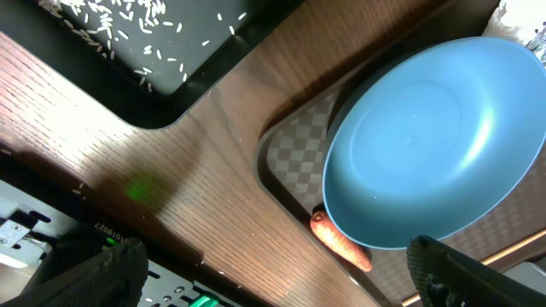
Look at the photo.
[request] Left or right of the gripper: the black tray at pixel column 150, row 110?
[reply] Left.
[request] Relative to the hand, does the small pale blue bowl at pixel column 438, row 140 fall on the left or right?
[reply] Right.
[request] Would the hand remain short of the small pale blue bowl at pixel column 438, row 140 following a 4 inches forward move along its axis?
[reply] Yes.
[request] From where this photo was taken, how far away is the black tray at pixel column 150, row 110?
[reply] Approximately 7.8 inches.
